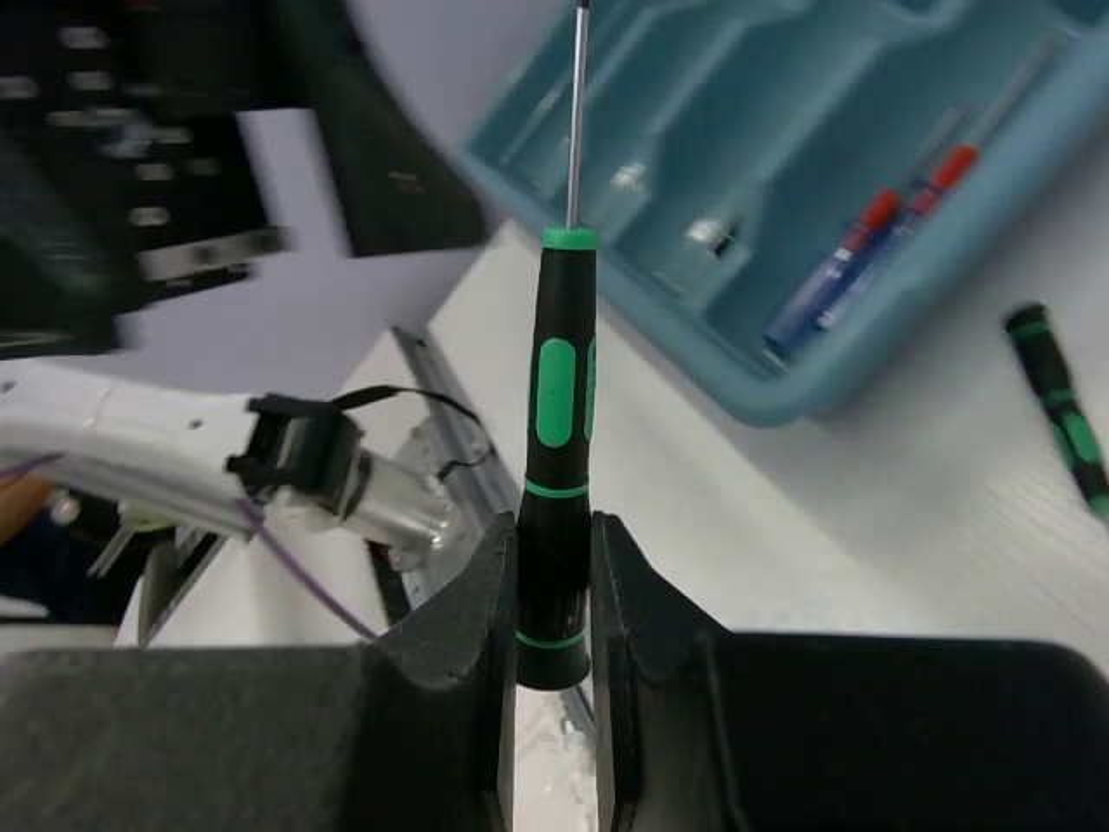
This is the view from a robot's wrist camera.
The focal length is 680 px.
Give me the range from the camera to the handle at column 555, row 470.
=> 13.3 cm
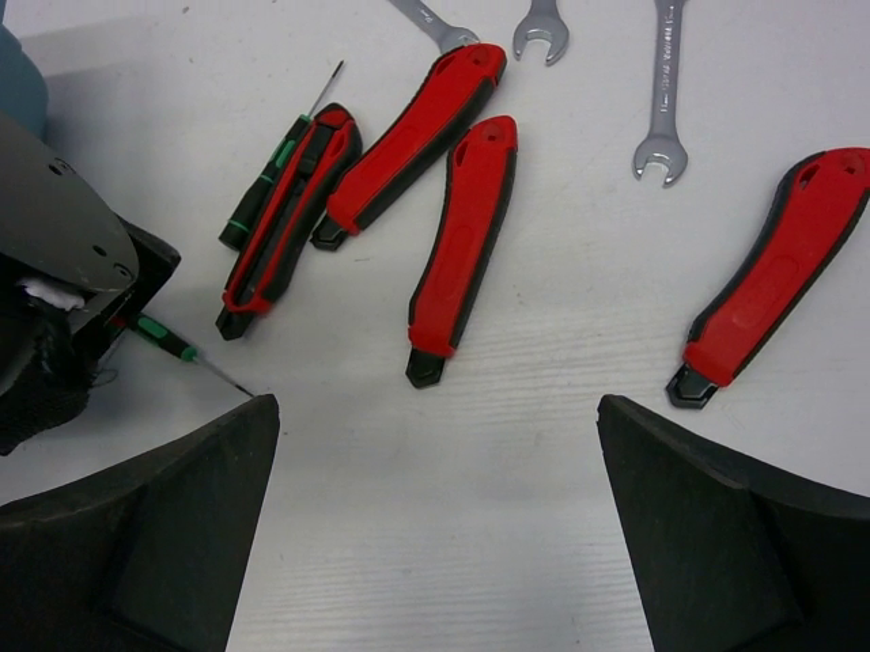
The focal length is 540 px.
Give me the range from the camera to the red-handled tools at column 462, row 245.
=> 29.0 cm
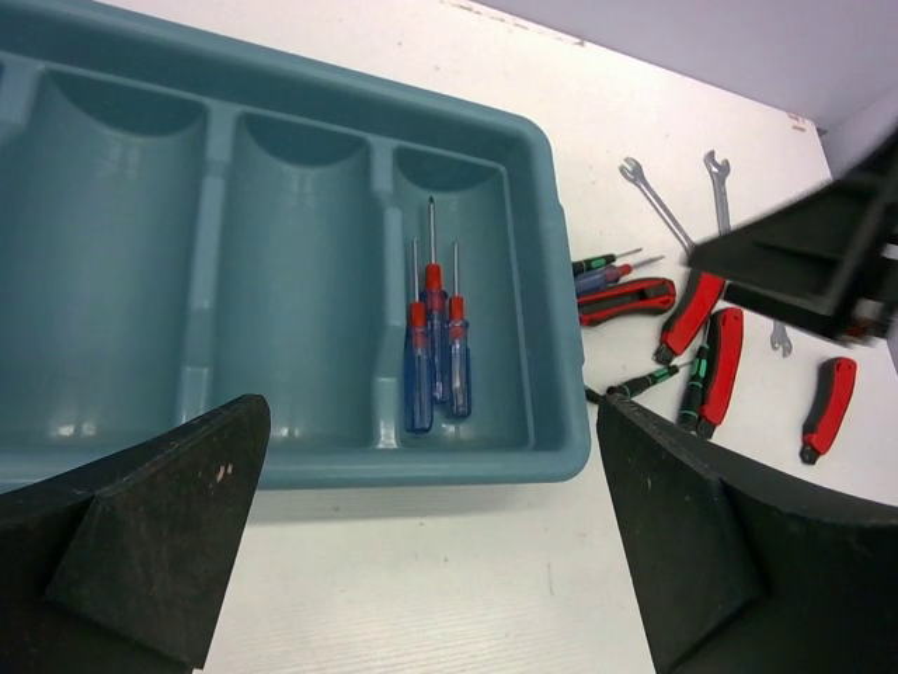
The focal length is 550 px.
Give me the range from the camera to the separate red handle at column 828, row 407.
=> 60.5 cm
